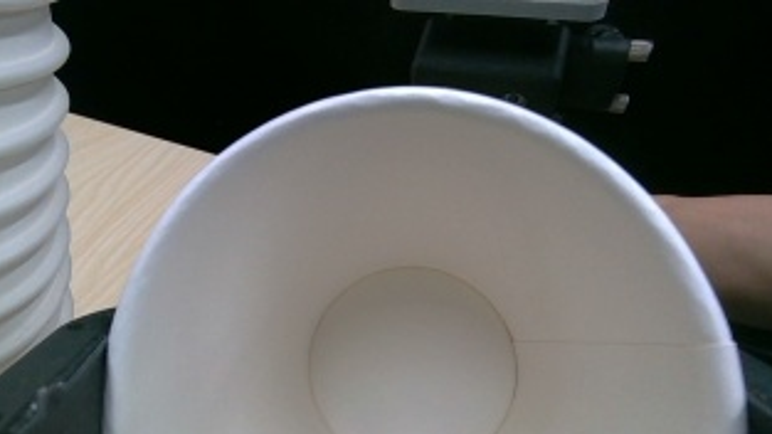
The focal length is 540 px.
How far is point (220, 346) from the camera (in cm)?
8.8
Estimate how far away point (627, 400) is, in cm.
7.5
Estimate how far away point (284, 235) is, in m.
0.085
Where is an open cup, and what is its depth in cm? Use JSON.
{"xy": [413, 371], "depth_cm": 10.3}
